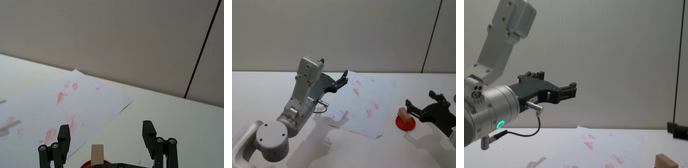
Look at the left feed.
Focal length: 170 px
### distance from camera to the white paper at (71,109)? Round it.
approx. 39 centimeters

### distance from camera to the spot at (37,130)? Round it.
approx. 33 centimeters

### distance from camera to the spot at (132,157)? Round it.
approx. 31 centimeters

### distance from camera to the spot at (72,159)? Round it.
approx. 29 centimeters

